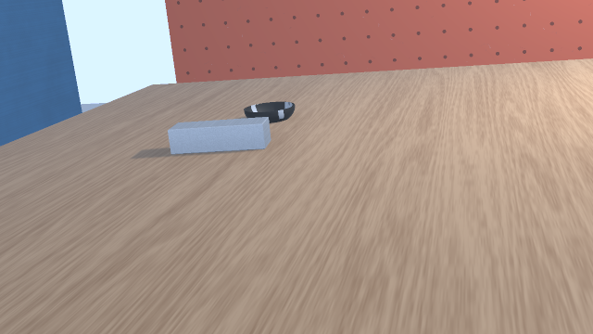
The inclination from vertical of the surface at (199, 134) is 0 degrees.
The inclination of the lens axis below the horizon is 16 degrees.
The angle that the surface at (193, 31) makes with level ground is 90 degrees.
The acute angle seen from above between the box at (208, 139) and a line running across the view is 8 degrees.
